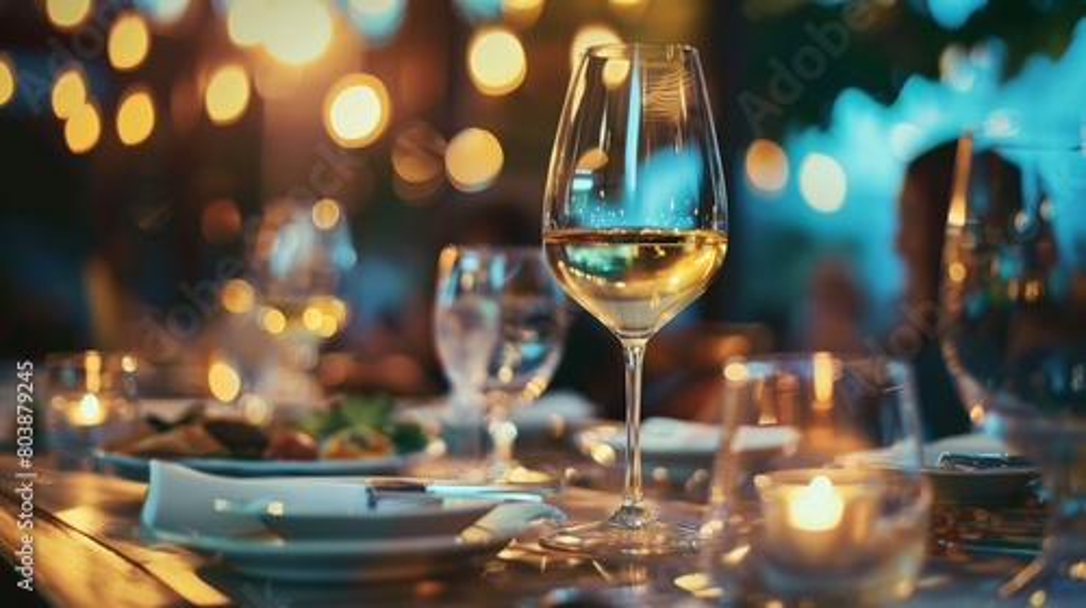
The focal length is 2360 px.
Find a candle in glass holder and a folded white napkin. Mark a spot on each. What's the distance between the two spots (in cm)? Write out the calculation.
Candle in glass holder: at (819, 515), depth ~ 88.9 cm
Folded white napkin: at (296, 496), depth ~ 114.8 cm
Gap in the image plane ~ 22.5 cm
Depth gap = 114.8 - 88.9 = 25.9 cm
Total distance = sqrt(gap in the image plane**2 + depth gap**2) = sqrt(22.5**2 + 25.9**2) = 34.3 cm
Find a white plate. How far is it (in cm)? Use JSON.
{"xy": [365, 552], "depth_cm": 100.3}
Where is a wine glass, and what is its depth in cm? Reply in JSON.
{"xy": [633, 231], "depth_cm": 121.8}
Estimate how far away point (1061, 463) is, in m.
0.97
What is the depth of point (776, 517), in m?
0.89
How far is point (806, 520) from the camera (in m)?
0.89
